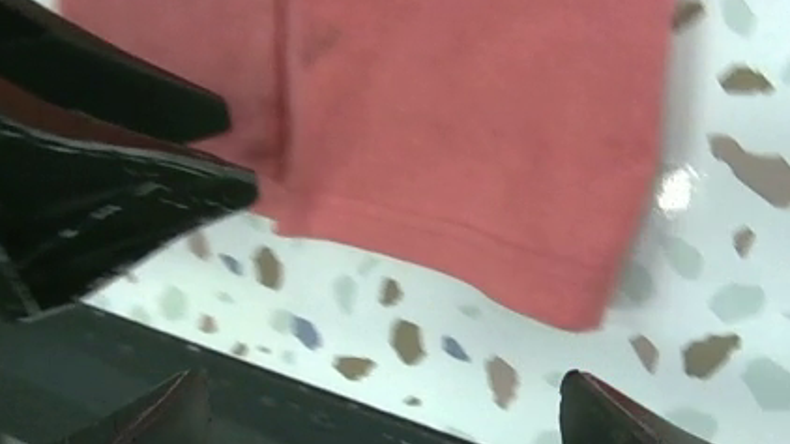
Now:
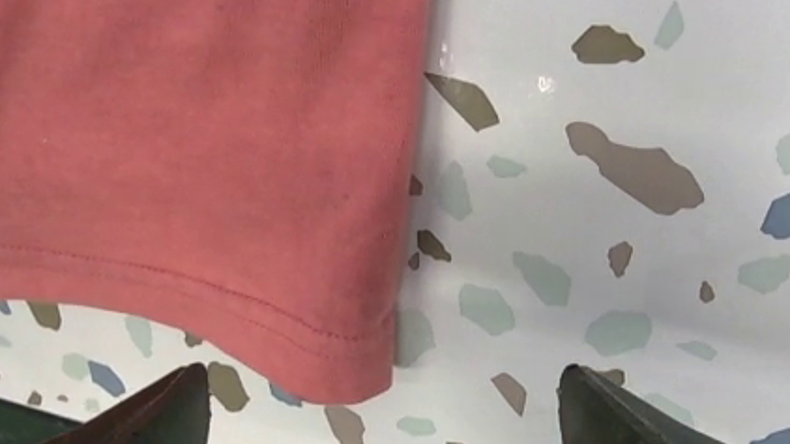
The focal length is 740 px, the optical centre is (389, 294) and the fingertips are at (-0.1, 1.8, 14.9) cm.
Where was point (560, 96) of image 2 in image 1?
[707, 116]
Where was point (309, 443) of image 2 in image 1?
[469, 395]
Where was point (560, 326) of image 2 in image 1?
[691, 297]
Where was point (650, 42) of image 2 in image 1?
[778, 80]
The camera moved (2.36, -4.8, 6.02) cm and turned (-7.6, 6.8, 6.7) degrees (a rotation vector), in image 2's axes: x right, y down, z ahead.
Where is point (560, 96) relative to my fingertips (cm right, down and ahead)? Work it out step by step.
Same point in image 1: (707, 116)
Lens distortion: small
With the camera's turn undone = (707, 116) rotated by (7.6, -6.8, -6.7) degrees = (591, -13)
Shift in y = -13 − 96 = -109 px
Pixels from centre = -13 − 294 = -307 px
Depth = (focal length × move down − pixels from centre × move ahead) / shift = (740 × (-4.8) − (-307) × 6.02) / (-109) = (-3552 − (-1848.14)) / (-109) = -1703.86 / (-109) = 15.6 cm
Right of the camera = (x − centre x) × depth / focal length = (560 − 389) × 15.6 / 740 = 3.6 cm
Down from the camera = (y − centre y) × depth / focal length = (96 − 294) × 15.6 / 740 = -4.2 cm
From the fingertips = (right, down, depth) − fingertips = (3.6, -4.2, 15.6) − (-0.1, 1.8, 14.9) = (3.7, -6.0, 0.7) cm
Between the fingers? no
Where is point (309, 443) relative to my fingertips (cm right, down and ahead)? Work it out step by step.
Same point in image 1: (469, 395)
Lens distortion: small
With the camera's turn undone = (469, 395) rotated by (7.6, -6.8, -6.7) degrees = (386, 291)
Shift in y = 291 − 443 = -152 px
Pixels from centre = 291 − 294 = -3 px
Depth = (focal length × move down − pixels from centre × move ahead) / shift = (740 × (-4.8) − (-3) × 6.02) / (-152) = (-3552 − (-18.06)) / (-152) = -3533.94 / (-152) = 23.2 cm
Right of the camera = (x − centre x) × depth / focal length = (309 − 389) × 23.2 / 740 = -2.5 cm
Down from the camera = (y − centre y) × depth / focal length = (443 − 294) × 23.2 / 740 = 4.7 cm
From the fingertips = (right, down, depth) − fingertips = (-2.5, 4.7, 23.2) − (-0.1, 1.8, 14.9) = (-2.4, 2.9, 8.3) cm
Between the fingers? no
